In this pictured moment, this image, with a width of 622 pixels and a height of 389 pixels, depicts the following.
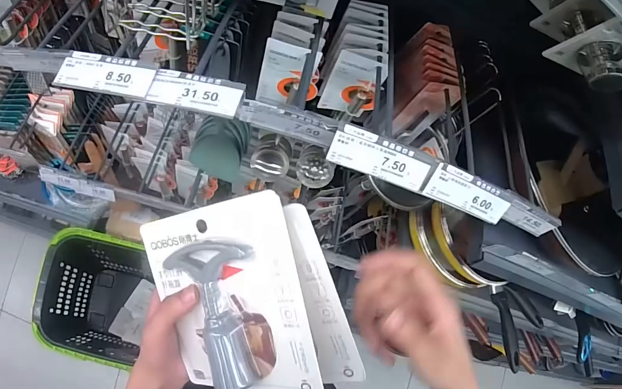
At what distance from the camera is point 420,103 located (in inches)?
20.65

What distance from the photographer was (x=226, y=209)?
272 mm

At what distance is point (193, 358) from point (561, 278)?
577 millimetres

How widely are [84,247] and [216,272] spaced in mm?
1092

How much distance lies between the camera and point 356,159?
35.9 centimetres

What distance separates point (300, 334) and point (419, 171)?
0.201 metres

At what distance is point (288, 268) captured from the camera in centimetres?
25.5

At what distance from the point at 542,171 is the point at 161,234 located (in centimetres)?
56.5

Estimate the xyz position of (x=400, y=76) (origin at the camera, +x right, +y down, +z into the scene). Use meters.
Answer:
(0.151, -0.196, 0.592)

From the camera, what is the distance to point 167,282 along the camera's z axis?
31.0 cm

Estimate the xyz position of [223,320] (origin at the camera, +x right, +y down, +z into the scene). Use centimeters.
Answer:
(-6.7, 9.8, 27.7)

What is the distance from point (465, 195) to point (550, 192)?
0.918 ft

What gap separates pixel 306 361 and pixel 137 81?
278mm

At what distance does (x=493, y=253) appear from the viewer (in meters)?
0.507

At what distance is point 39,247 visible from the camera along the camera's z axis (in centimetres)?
116.4

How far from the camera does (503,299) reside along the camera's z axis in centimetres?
68.6

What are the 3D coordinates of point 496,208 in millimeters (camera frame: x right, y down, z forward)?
(207, 9, 384)

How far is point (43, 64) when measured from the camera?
1.037ft
